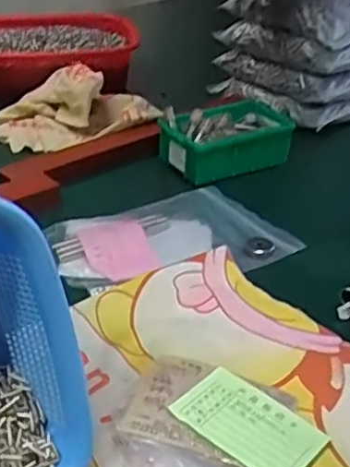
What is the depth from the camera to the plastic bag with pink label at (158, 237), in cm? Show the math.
Edges: (58, 270), (305, 244)
Physical span across the view ≈ 25.5 cm
Span in pixels = √((305 − 58)² + (270 − 244)²) = 248 px
Focal length ≈ 650 px
Depth = focal length × physical span / span in pixels = 650 × 25.5 / 248 = 66.8 cm
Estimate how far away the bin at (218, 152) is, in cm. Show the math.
Edges: (159, 155), (295, 125)
Physical span across the view ≈ 17.2 cm
Span in pixels = √((295 − 159)² + (155 − 125)²) = 139 px
Depth = focal length × physical span / span in pixels = 650 × 17.2 / 139 = 80.4 cm
